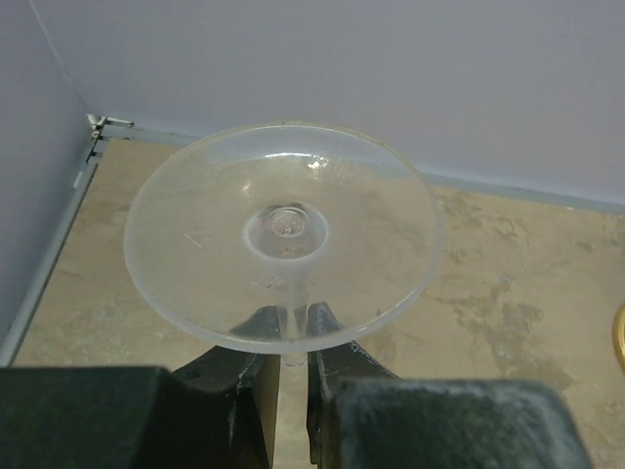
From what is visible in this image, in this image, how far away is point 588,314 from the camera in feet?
1.668

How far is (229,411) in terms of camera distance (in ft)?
0.148

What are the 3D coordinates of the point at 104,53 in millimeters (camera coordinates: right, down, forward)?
(-255, -221, 449)

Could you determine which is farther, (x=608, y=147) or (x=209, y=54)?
(x=608, y=147)

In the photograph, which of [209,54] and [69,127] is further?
[69,127]

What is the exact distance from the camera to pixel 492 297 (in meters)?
0.496

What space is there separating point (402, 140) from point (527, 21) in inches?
7.90

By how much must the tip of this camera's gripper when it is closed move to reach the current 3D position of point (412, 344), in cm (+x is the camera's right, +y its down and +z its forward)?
(12.1, 10.1, 29.9)

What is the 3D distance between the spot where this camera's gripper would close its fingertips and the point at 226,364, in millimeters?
70

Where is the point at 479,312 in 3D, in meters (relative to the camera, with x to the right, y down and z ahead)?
(0.208, 0.095, 0.482)

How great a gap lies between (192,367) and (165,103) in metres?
0.512

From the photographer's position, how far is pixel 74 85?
49.1cm

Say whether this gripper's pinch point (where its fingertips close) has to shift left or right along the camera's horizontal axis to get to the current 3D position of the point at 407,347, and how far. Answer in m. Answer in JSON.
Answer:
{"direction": "right", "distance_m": 0.114}

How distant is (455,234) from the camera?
0.534 meters

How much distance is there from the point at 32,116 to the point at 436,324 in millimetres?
525

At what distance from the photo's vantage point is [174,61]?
453 millimetres

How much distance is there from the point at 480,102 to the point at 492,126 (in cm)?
5.0

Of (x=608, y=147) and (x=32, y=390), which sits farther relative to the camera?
(x=608, y=147)

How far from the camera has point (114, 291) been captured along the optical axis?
419 mm

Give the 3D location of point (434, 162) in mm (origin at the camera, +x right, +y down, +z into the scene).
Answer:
(178, -115, 580)

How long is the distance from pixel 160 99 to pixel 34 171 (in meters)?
0.175

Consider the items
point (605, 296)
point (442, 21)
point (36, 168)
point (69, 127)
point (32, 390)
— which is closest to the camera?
point (32, 390)

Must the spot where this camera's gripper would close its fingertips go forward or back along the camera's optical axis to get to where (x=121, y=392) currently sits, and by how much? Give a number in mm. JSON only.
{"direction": "back", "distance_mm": 116}

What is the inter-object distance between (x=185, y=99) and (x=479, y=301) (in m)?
0.469

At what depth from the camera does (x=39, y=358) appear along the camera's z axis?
1.233 feet

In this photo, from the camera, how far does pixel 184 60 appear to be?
17.75 inches

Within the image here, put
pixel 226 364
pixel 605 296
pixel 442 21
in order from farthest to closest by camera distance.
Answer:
pixel 605 296
pixel 442 21
pixel 226 364
